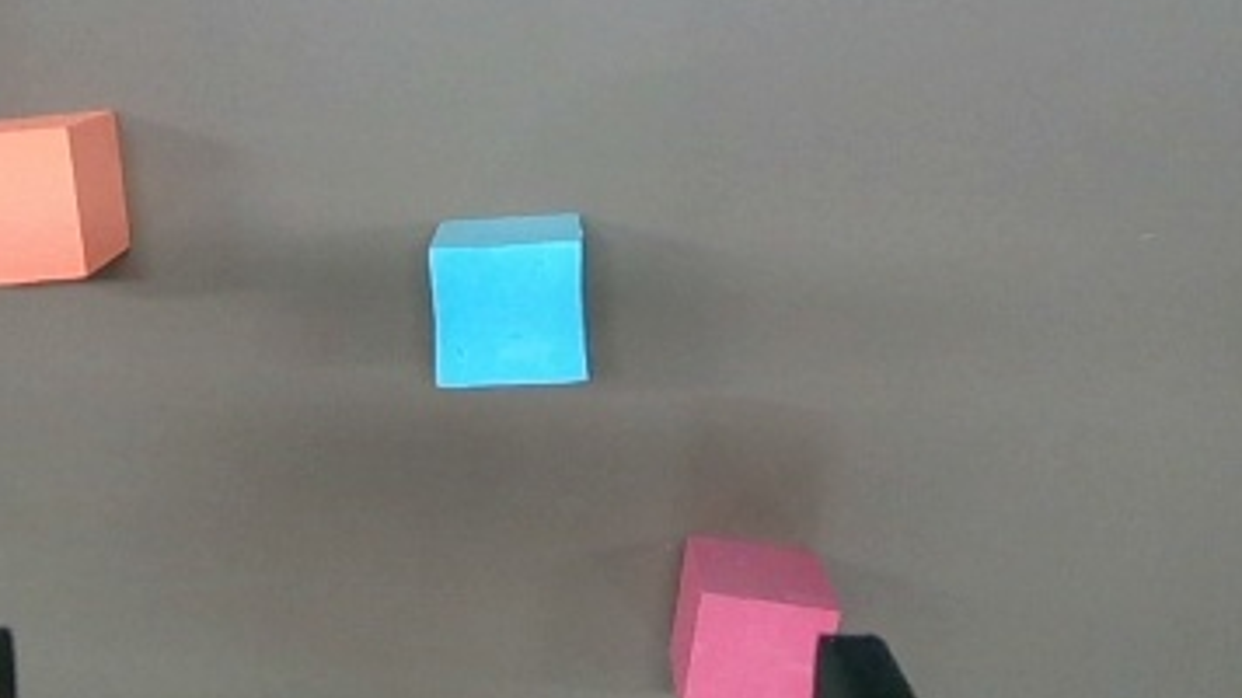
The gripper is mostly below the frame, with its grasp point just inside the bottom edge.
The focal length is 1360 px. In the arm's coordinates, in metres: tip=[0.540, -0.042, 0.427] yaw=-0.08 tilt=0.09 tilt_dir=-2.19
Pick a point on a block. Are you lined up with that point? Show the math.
Block: at (514, 270)
Where the gripper would land: (528, 133)
Offset right in the picture ≈ -0.005 m
Offset up in the picture ≈ -0.044 m
Picture right, in the arm's axes = (cos(yaw), sin(yaw)) = (cos(-0.08), sin(-0.08)) = (0.997, -0.080)
Picture up, in the arm's axes = (-sin(yaw), cos(yaw)) = (0.080, 0.997)
Move = offset right × picture right + offset up × picture up = -0.005 × (0.997, -0.080) + (-0.044) × (0.080, 0.997) = (-0.009, -0.043) m
Goal = tip + move = (0.540, -0.042) + (-0.009, -0.043) = (0.531, -0.085) m
Distance to move = √((-0.009)² + (-0.043)²) = 0.044 m
Lined up (within 0.02 m)? 0.044 ≥ 0.02, so no
